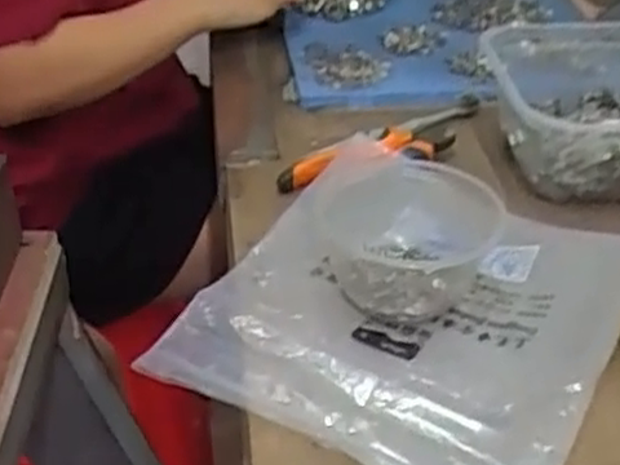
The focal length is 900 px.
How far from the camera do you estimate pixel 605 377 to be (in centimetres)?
52.1

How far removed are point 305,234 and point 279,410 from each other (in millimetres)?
145

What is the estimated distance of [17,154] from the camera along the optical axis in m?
0.850

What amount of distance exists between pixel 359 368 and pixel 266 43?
452 millimetres

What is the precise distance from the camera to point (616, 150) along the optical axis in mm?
651

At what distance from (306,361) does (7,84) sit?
41.0cm

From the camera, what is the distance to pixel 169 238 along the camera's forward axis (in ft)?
3.530

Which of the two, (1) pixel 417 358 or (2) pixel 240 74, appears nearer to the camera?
(1) pixel 417 358

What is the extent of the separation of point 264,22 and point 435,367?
448 millimetres

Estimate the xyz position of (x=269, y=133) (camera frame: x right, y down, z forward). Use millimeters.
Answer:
(-35, -81, 749)

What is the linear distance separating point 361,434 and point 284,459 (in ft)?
0.150

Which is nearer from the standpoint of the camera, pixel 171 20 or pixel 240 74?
pixel 171 20

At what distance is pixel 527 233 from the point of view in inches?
24.39

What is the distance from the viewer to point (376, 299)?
22.35 inches

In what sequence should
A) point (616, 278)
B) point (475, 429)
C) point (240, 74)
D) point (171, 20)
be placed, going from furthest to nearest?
point (240, 74) > point (171, 20) > point (616, 278) > point (475, 429)

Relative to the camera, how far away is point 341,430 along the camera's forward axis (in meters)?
0.490

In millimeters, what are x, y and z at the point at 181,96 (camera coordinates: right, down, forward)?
(-149, -156, 1038)

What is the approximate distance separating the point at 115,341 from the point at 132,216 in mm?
149

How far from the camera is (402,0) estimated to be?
38.37 inches

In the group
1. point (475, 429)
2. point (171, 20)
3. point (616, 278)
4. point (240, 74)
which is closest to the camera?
point (475, 429)

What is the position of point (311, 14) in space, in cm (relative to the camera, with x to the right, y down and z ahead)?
(0.0, -21.7, 92.1)

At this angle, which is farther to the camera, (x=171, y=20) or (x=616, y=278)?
(x=171, y=20)

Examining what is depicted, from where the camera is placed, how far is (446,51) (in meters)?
0.881
